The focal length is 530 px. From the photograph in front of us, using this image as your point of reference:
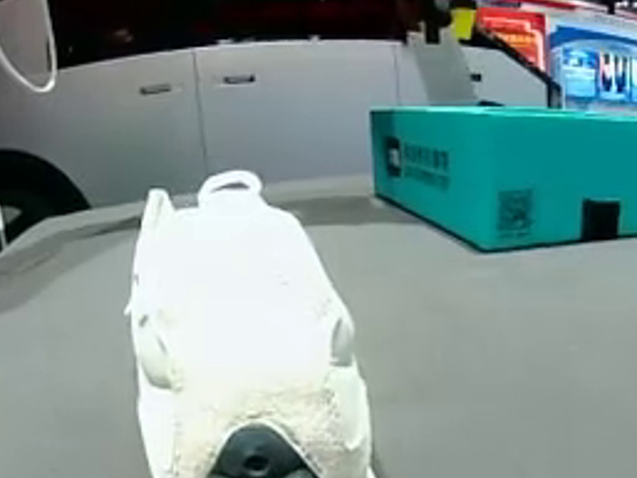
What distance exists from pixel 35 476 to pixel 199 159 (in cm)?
251.5

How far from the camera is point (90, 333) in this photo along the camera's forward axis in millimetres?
390

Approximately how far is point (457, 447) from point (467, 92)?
0.80m

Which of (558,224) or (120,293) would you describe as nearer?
(120,293)

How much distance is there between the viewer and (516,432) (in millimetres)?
229

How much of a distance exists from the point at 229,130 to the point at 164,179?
0.41 metres

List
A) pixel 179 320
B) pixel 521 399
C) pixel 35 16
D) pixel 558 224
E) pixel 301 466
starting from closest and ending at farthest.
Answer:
pixel 301 466, pixel 179 320, pixel 521 399, pixel 558 224, pixel 35 16

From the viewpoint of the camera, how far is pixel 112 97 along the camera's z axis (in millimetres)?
2466

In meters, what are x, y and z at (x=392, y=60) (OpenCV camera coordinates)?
(0.395, -0.977, 2.719)

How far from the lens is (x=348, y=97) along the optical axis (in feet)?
8.91

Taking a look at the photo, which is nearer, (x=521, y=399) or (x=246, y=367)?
(x=246, y=367)

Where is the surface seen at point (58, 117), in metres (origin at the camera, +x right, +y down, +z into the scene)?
(-1.309, -0.673, 2.419)

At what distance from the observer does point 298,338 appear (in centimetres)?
14.0

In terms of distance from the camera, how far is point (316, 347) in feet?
0.46

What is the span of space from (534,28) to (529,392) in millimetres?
7317

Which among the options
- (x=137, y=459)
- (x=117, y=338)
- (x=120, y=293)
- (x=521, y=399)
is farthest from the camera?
(x=120, y=293)

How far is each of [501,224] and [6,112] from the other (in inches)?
104.60

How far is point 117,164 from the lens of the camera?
8.323ft

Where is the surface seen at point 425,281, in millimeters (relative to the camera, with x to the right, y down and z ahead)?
(91, 34, 442)

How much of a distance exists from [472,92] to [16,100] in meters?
2.38

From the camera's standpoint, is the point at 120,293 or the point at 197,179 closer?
the point at 120,293

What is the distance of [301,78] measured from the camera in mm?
2647

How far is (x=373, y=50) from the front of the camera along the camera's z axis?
2691 mm
